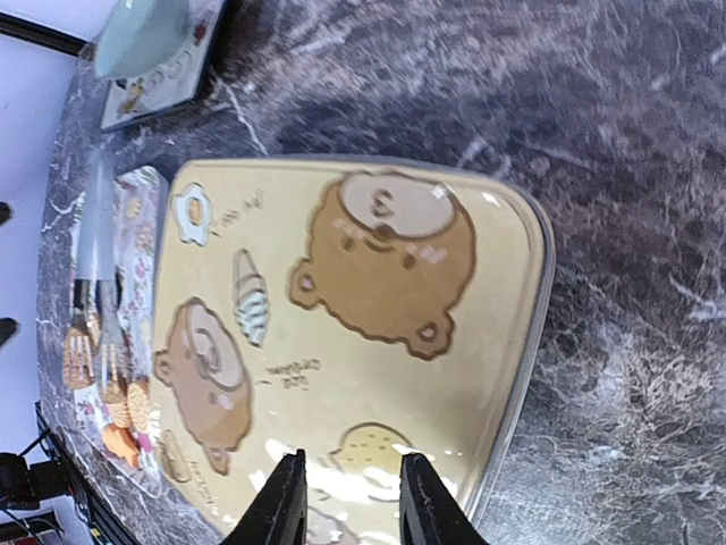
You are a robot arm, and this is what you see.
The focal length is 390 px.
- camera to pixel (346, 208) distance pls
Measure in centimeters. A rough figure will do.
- 12 cm
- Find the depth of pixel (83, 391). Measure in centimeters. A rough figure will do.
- 39 cm
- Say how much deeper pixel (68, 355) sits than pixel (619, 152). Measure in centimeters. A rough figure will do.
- 16 cm
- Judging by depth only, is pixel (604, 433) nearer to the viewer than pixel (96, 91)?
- yes
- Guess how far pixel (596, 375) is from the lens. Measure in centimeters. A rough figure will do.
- 14 cm
